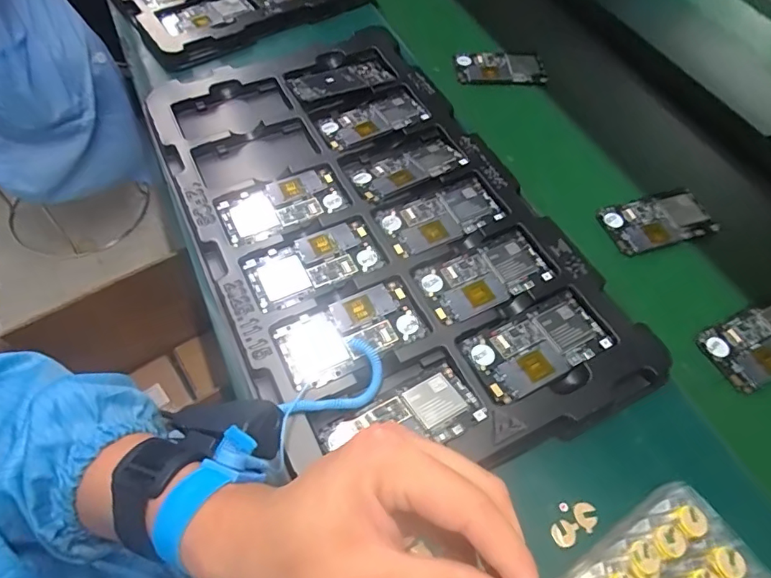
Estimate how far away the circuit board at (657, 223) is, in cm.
54.9
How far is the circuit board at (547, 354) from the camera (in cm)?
43.8
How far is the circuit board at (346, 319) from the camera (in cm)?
44.7
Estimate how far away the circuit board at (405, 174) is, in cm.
54.7
